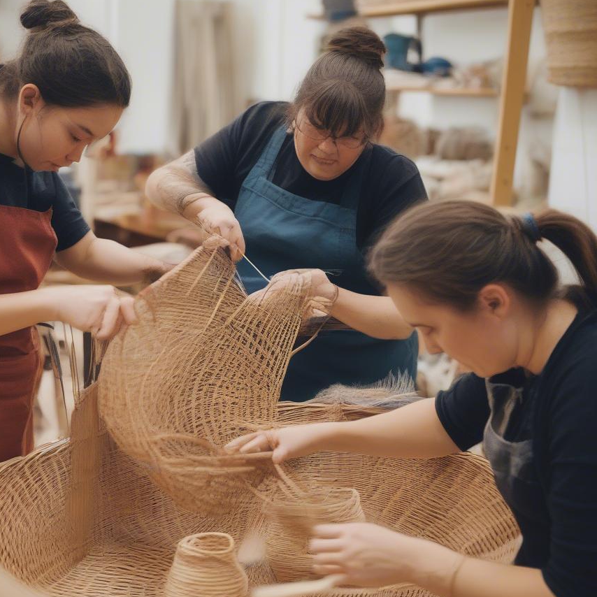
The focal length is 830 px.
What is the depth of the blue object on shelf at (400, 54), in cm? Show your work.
Opposite edges: (401, 33), (401, 71)
Real size ~ 18.5 cm
Size in pixels = 71 - 33 = 38 px
Depth = focal length * real size / size in pixels = 830 * 18.5 / 38 = 404.1 cm
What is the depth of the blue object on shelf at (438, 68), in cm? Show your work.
Opposite edges: (419, 65), (453, 69)
Real size ~ 16.9 cm
Size in pixels = sqrt((453 - 419)**2 + (69 - 65)**2) = 34 px
Depth = focal length * real size / size in pixels = 830 * 16.9 / 34 = 412.6 cm
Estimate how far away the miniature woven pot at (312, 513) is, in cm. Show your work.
Opposite edges: (265, 518), (364, 518)
Real size ~ 17.5 cm
Size in pixels = 364 - 265 = 99 px
Depth = focal length * real size / size in pixels = 830 * 17.5 / 99 = 146.7 cm
